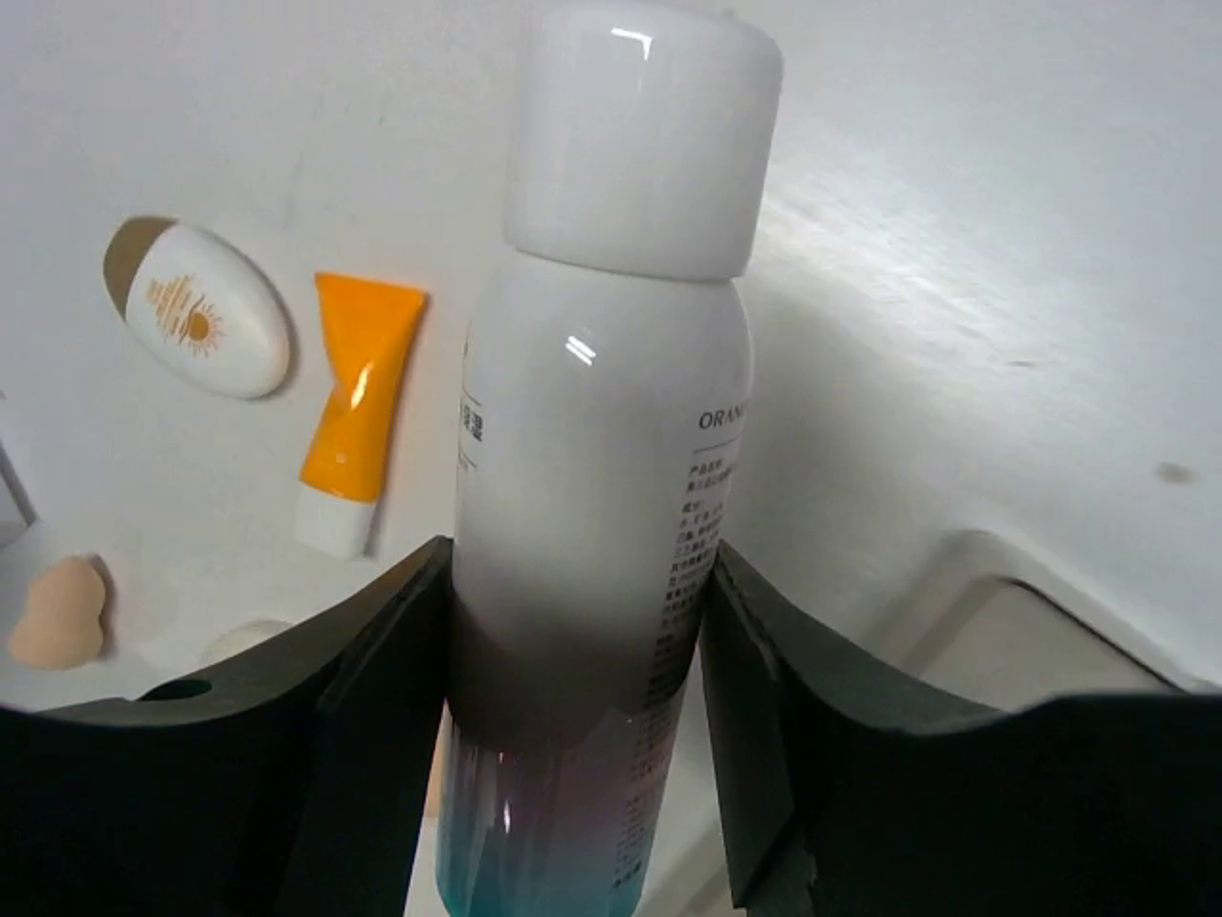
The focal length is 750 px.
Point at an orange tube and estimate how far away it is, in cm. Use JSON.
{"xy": [371, 316], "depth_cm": 30.1}
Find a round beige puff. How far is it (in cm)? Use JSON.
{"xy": [58, 635], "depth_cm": 36.6}
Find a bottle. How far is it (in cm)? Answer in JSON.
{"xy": [608, 339], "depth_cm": 9.6}
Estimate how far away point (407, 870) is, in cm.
10.4
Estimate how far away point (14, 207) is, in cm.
38.2
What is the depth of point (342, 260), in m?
0.321
